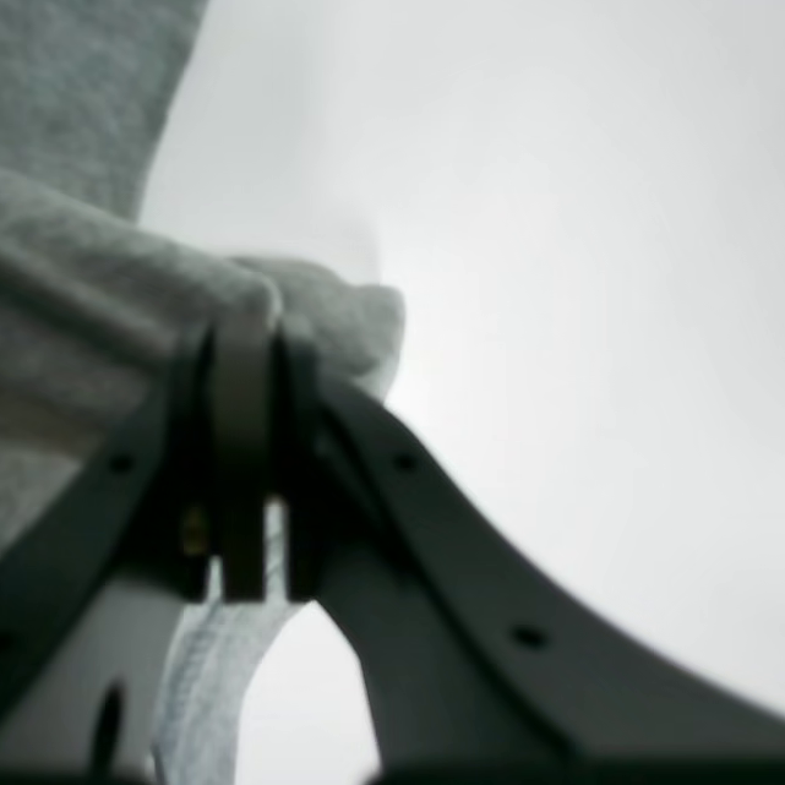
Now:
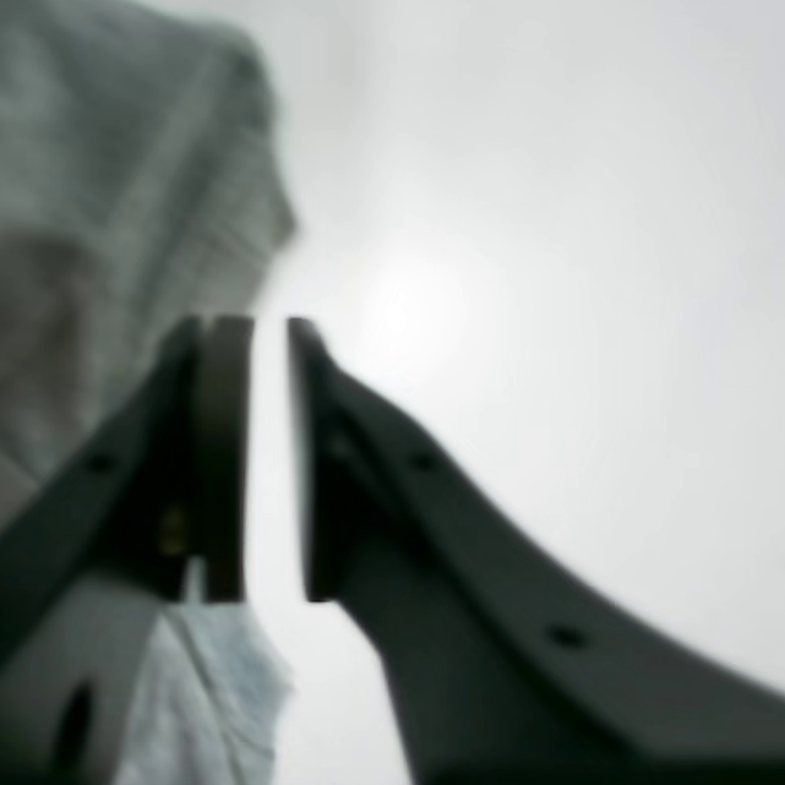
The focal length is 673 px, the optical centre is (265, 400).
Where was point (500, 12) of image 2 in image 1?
[390, 235]
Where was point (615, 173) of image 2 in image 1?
[480, 357]
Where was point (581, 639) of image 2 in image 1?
on the gripper
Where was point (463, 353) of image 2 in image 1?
hidden
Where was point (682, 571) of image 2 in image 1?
hidden
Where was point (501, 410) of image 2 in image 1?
hidden
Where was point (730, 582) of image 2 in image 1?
hidden
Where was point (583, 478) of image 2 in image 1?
hidden
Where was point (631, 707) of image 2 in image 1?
on the gripper
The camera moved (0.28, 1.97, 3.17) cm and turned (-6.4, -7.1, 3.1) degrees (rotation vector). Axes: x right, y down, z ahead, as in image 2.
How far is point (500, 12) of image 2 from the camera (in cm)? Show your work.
Match in image 1: (390, 235)
Lens distortion: small
Without the rotation = (390, 235) rotated by (6.4, 7.1, -3.1) degrees = (473, 137)
Disparity in y = 137 - 12 = 125 px
Pixels from centre = 137 - 400 = -263 px
Depth = (focal length · move down - pixels from centre · move ahead) / disparity = (673 · 1.97 - (-263) · 3.17) / 125 = (1325.81 - (-833.71)) / 125 = 2159.52 / 125 = 17.3 cm
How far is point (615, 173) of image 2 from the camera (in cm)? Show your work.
Match in image 1: (480, 357)
Lens distortion: small
Without the rotation = (480, 357) rotated by (6.4, 7.1, -3.1) degrees = (575, 262)
Disparity in y = 262 - 173 = 89 px
Pixels from centre = 262 - 400 = -138 px
Depth = (focal length · move down - pixels from centre · move ahead) / disparity = (673 · 1.97 - (-138) · 3.17) / 89 = (1325.81 - (-437.46)) / 89 = 1763.27 / 89 = 19.8 cm
